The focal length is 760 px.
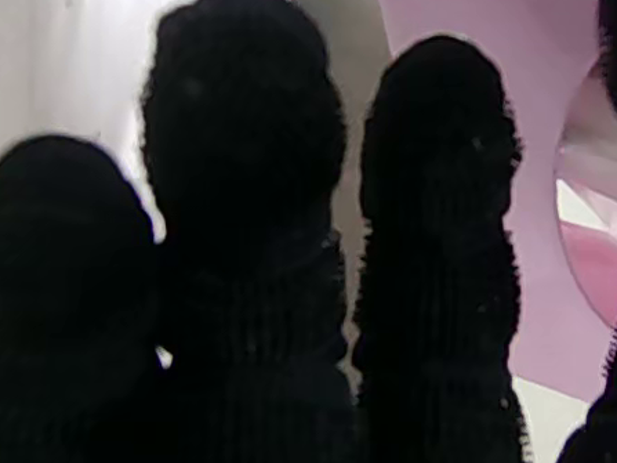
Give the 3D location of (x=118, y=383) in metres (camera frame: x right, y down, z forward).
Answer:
(-0.020, 0.016, 0.085)

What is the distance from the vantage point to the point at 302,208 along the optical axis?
0.084 meters

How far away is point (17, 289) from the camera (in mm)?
77

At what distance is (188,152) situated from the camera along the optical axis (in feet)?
0.257

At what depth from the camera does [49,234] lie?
0.076 m

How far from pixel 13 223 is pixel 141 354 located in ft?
0.065

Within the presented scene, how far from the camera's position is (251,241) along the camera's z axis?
84mm

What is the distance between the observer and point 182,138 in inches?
3.06

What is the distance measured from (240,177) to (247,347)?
0.019m

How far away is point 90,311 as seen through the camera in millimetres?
79

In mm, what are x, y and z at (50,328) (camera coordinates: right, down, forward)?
(-25, 9, 79)

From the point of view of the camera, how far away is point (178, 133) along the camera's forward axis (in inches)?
3.05

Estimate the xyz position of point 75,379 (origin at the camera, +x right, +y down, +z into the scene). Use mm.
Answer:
(-23, 15, 83)

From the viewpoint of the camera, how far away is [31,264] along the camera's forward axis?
76 millimetres
